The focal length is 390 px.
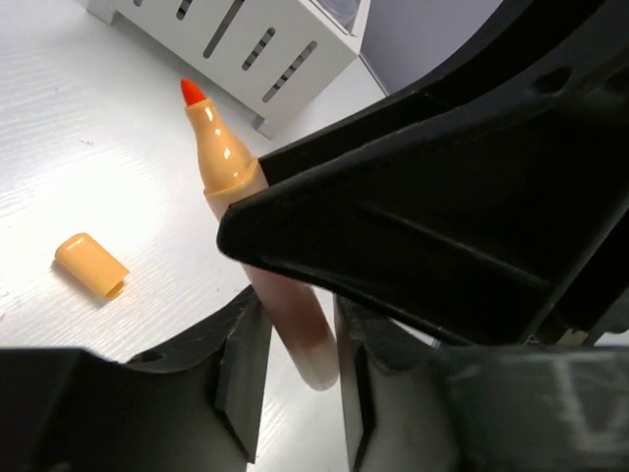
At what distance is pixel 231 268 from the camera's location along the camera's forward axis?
314mm

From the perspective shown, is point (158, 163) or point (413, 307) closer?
point (413, 307)

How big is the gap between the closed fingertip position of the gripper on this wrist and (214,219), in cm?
19.1

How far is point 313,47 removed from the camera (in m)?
0.309

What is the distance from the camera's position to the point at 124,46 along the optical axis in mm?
323

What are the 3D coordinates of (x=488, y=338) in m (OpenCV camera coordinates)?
(0.045, 0.026, 0.101)

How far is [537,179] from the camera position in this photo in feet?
0.268

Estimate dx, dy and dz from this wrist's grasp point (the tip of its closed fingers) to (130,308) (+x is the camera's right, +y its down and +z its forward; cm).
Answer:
(-11.9, 2.8, 10.6)

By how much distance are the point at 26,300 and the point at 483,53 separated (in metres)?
0.259

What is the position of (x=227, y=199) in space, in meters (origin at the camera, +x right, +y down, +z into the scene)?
(-0.023, -0.011, 0.100)

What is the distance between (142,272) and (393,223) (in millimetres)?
228

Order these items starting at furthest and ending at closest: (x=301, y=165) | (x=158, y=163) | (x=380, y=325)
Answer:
(x=158, y=163) > (x=301, y=165) > (x=380, y=325)

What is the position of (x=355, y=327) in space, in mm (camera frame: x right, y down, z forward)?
(9, 21, 93)

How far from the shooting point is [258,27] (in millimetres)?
303

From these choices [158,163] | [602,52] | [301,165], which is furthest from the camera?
[158,163]

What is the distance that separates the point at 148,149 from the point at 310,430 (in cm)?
25.8

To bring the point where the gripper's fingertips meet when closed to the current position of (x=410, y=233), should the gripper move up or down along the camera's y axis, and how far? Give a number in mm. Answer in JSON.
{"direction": "up", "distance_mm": 18}

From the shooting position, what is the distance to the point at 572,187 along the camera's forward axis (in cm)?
8.2

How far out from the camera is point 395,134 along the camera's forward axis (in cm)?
8.8

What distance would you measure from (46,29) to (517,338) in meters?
0.366

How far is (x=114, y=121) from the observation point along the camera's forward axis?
294 mm

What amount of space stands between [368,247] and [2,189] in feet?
0.818

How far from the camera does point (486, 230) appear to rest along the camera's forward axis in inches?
3.51

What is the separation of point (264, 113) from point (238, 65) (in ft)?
0.167

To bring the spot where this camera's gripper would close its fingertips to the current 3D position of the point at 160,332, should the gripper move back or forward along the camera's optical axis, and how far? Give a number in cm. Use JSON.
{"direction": "forward", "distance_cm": 11.2}

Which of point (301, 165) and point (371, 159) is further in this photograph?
point (301, 165)
